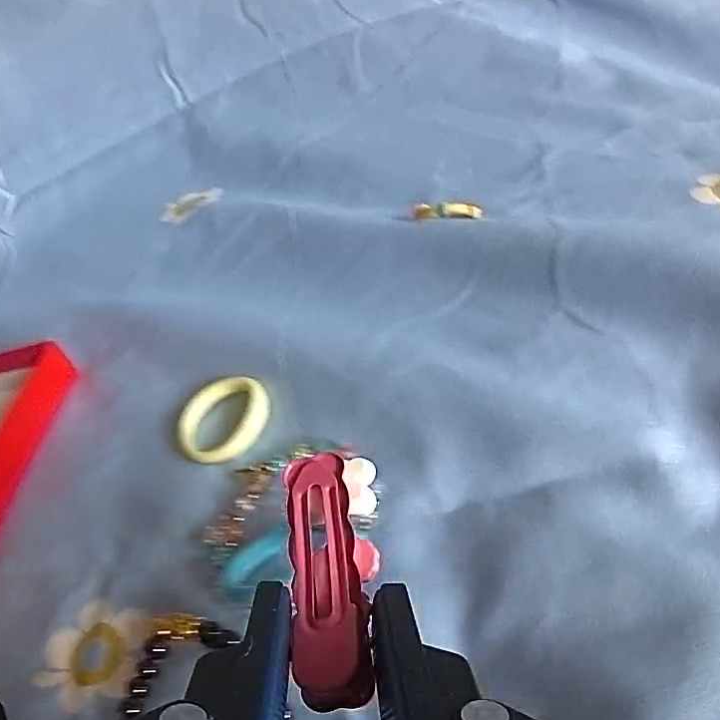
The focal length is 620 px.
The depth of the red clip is eleven centimetres.
